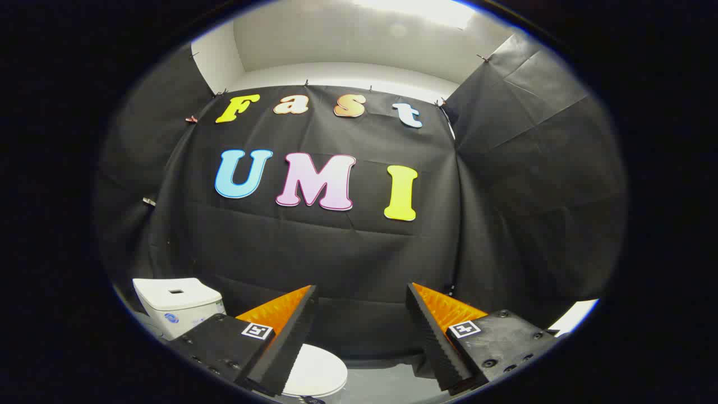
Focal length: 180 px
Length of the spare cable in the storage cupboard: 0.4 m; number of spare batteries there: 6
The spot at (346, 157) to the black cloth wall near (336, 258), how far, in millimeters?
519
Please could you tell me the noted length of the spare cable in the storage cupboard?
0.4 m
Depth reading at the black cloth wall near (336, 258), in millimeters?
707
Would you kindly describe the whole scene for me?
A wide, round view shows a space hung with dark cloth, with colourful letters spelling "Fast UMI" in two rows. Two black gripper fingers with orange parts and small black-and-white markers reach in from the bottom. A white toilet is partly visible at the lower left, behind the gripper.
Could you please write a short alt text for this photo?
A fisheye view from a gripper facing black cloth decorated with colourful letters.
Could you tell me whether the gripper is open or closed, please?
It is open.
